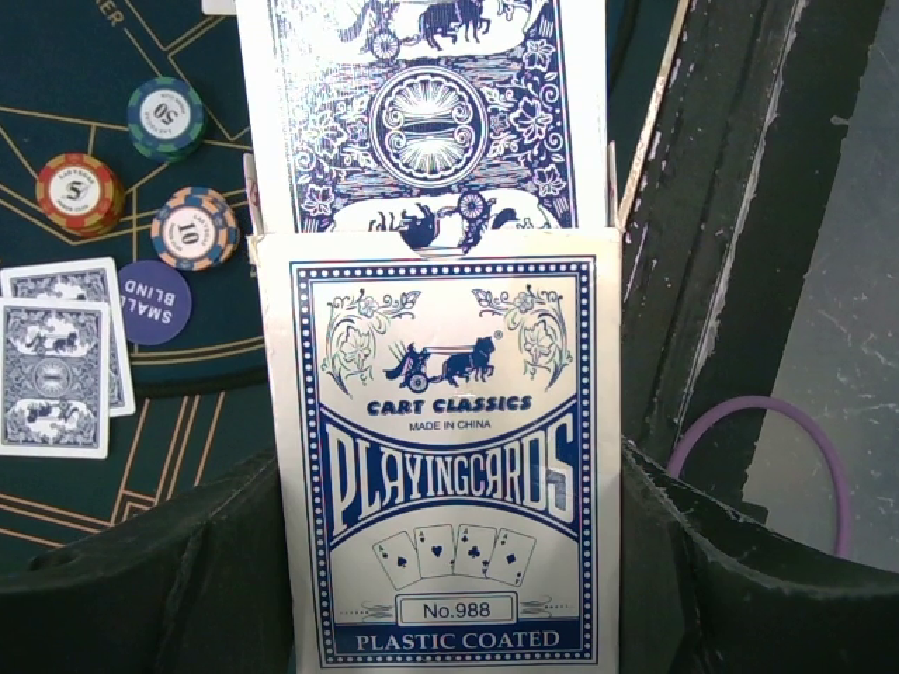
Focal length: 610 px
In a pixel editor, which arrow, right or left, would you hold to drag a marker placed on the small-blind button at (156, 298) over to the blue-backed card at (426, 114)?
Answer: right
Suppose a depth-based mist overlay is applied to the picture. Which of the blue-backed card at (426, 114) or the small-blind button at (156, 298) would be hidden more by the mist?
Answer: the small-blind button
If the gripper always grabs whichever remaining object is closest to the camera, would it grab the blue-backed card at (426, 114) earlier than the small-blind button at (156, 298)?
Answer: yes
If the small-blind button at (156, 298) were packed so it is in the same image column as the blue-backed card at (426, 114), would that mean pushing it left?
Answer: no
